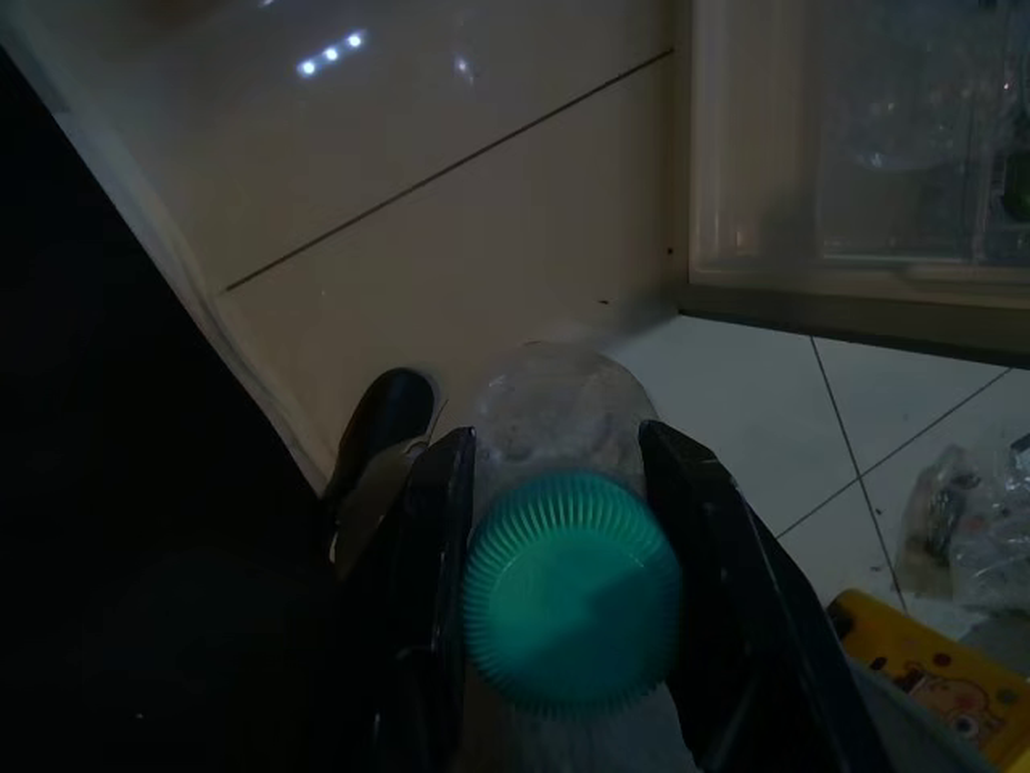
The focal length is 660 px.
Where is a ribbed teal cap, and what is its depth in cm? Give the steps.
Pixel: (572, 604)
Endpoints: (572, 471), (572, 712)
Span in pixels = 712 − 471 = 241 px
Real span ≈ 2.9 cm
Depth = focal length × real span / span in pixels = 660 × 2.9 / 241 = 7.9 cm
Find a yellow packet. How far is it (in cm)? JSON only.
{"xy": [934, 694], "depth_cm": 72.5}
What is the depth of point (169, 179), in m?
0.589
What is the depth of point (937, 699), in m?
0.719
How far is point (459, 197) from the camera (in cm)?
65.7
